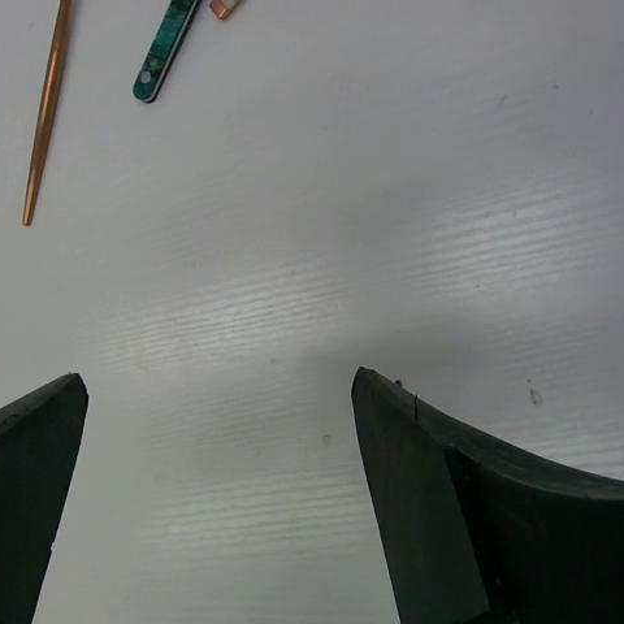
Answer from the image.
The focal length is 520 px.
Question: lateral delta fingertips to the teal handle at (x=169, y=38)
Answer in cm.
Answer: 2.8cm left

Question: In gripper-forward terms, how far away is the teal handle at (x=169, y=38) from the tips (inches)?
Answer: about 7.8in

